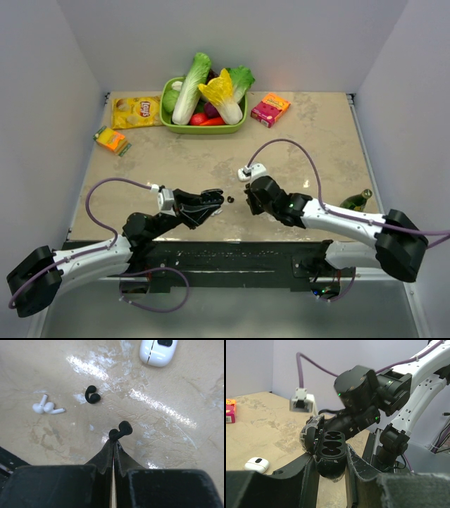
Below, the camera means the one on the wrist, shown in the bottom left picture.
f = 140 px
| sensor-to-black earbud seen at (121,430) distance | 13.7 cm |
| viewer distance to pixel (109,398) | 20.7 cm |
| distance camera to pixel (216,394) | 19.0 cm |
